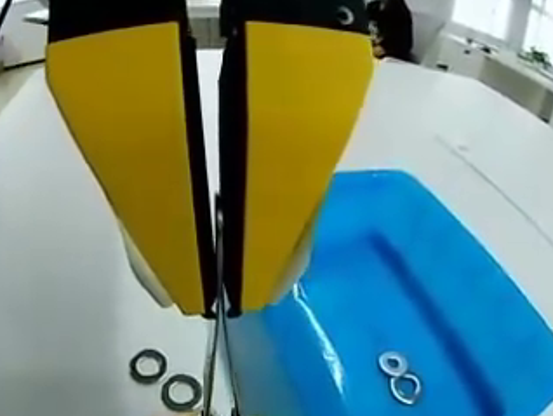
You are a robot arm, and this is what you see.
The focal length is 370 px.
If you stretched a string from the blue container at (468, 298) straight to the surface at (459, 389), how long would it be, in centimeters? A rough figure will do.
It's about 5 centimeters.
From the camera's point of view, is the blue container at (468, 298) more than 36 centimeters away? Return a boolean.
false
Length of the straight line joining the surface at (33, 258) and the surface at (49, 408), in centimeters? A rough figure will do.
That's roughly 11 centimeters.
